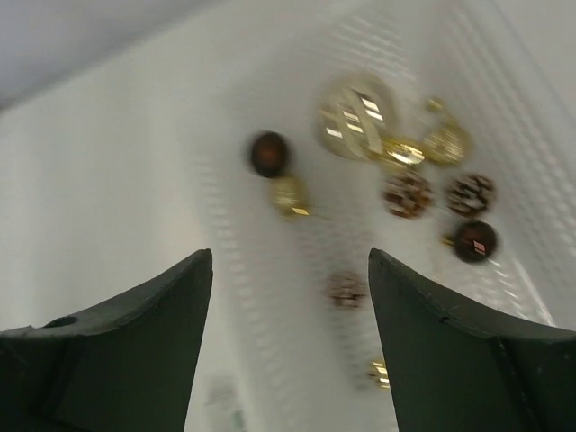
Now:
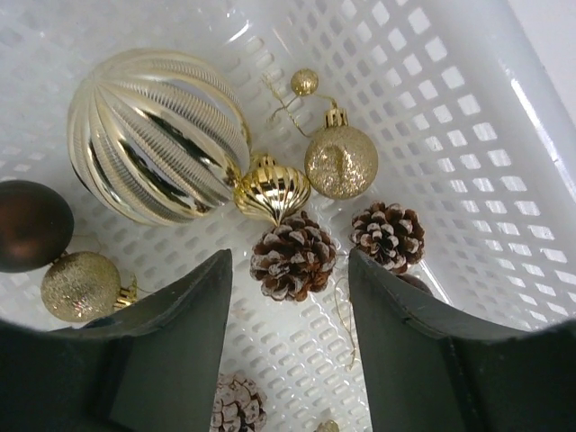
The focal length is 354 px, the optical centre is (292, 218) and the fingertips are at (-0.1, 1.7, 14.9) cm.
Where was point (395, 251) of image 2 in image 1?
[474, 195]
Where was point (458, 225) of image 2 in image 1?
[522, 193]
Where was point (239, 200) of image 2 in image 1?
[384, 156]
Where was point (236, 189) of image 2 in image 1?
[384, 148]
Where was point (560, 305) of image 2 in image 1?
out of view
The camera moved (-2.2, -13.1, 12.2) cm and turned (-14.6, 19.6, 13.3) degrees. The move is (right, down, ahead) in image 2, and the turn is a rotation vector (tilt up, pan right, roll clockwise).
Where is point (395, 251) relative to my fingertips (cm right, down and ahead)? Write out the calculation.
Same point in image 1: (474, 195)
Lens distortion: small
Without the rotation = (474, 195) rotated by (14.6, -19.6, -13.3) degrees = (326, 81)
Parallax in y = 81 − 251 = -170 px
Pixels from centre = 81 − 218 = -137 px
Depth = (focal length × move down − pixels from centre × move ahead) ÷ parallax = (354 × (-13.1) − (-137) × 12.2) ÷ (-170) = (-4637.4 − (-1671.4)) ÷ (-170) = -2966 ÷ (-170) = 17.4 cm
Right of the camera = (x − centre x) × depth ÷ focal length = (395 − 292) × 17.4 ÷ 354 = 5.1 cm
Down from the camera = (y − centre y) × depth ÷ focal length = (251 − 218) × 17.4 ÷ 354 = 1.6 cm
From the fingertips = (right, down, depth) − fingertips = (5.1, 1.6, 17.4) − (-0.1, 1.7, 14.9) = (5.2, -0.1, 2.5) cm
Would closing now pinch that exact spot? no
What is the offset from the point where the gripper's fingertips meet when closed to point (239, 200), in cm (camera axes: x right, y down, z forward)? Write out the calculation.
Same point in image 1: (384, 156)
Lens distortion: small
Without the rotation = (384, 156) rotated by (14.6, -19.6, -13.3) degrees = (235, 52)
Parallax in y = 52 − 200 = -148 px
Pixels from centre = 52 − 218 = -166 px
Depth = (focal length × move down − pixels from centre × move ahead) ÷ parallax = (354 × (-13.1) − (-166) × 12.2) ÷ (-148) = (-4637.4 − (-2025.2)) ÷ (-148) = -2612.2 ÷ (-148) = 17.6 cm
Right of the camera = (x − centre x) × depth ÷ focal length = (239 − 292) × 17.6 ÷ 354 = -2.6 cm
Down from the camera = (y − centre y) × depth ÷ focal length = (200 − 218) × 17.6 ÷ 354 = -0.9 cm
From the fingertips = (right, down, depth) − fingertips = (-2.6, -0.9, 17.6) − (-0.1, 1.7, 14.9) = (-2.5, -2.6, 2.7) cm
Would closing now pinch that exact spot? no
